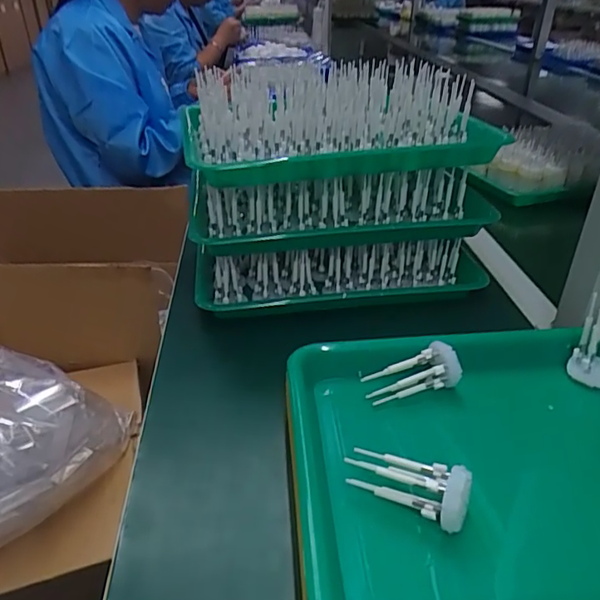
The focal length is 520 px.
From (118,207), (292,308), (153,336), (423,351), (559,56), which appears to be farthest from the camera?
(559,56)

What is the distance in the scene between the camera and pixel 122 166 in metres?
1.182

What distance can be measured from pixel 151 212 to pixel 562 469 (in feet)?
2.986

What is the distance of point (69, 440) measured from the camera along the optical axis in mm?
592

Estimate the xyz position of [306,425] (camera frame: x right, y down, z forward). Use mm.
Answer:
(5, 98, 411)

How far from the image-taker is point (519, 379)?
441 millimetres

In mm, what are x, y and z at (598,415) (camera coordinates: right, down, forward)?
(245, 95, 429)

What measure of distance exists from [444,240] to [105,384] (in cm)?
56.2

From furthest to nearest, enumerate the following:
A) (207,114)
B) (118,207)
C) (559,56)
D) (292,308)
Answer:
(559,56) → (118,207) → (292,308) → (207,114)

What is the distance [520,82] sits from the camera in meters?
2.248

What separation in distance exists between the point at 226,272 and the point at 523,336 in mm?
311

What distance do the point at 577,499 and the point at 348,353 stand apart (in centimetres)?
22.9

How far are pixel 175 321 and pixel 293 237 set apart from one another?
0.156 meters

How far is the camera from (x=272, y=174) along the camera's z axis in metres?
0.492

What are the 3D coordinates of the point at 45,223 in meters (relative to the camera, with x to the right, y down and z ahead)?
(-0.588, -0.177, 1.207)

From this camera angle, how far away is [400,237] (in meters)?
0.552

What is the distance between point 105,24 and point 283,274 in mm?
839

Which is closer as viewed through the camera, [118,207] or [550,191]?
[550,191]

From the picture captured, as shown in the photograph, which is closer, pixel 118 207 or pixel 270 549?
pixel 270 549

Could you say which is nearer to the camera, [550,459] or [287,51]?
[550,459]

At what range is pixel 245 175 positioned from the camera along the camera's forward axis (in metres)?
0.477

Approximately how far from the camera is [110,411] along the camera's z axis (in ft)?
2.235

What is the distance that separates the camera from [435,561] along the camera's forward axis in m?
0.301
